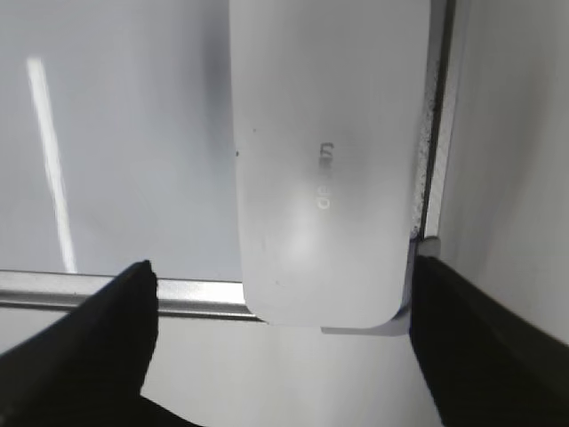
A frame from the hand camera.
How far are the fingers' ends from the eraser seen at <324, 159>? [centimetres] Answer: Something like 6.2 cm.
